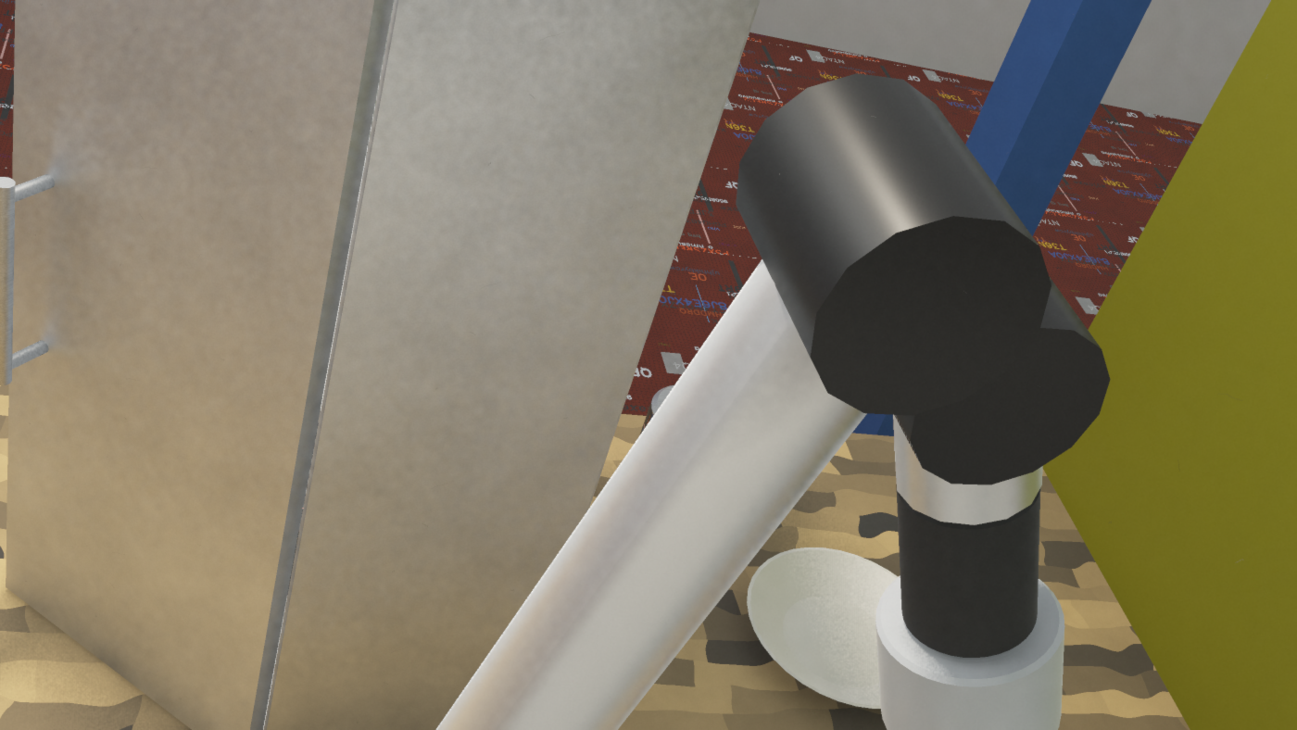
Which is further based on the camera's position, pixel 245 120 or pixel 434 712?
pixel 434 712

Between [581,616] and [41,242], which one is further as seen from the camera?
[41,242]

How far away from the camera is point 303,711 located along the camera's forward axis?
95.5cm

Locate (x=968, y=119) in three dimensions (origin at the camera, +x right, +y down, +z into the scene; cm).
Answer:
(89.1, -68.2, 413.6)

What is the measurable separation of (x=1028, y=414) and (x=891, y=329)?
12.3cm

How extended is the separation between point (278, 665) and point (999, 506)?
51.0cm

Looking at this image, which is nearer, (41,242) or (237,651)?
(41,242)

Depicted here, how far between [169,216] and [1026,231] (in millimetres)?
493

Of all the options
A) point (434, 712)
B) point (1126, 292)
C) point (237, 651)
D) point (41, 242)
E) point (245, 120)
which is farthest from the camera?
point (1126, 292)

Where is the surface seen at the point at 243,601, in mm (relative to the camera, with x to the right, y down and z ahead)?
(-243, 142, 892)

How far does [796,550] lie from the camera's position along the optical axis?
125.2 cm

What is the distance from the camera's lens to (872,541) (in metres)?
1.327

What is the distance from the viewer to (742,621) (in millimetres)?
1205

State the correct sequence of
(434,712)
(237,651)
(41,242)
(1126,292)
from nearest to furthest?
1. (41,242)
2. (237,651)
3. (434,712)
4. (1126,292)

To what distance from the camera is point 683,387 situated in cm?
51.9

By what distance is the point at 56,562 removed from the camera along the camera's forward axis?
0.984 m

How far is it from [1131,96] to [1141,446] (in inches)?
135.08

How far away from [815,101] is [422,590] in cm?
51.5

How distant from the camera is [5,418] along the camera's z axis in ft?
3.814

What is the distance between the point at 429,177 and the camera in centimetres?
72.1

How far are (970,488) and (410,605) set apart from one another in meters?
0.439

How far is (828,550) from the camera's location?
126.3cm

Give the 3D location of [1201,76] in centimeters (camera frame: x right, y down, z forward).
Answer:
(166.6, -87.0, 448.0)
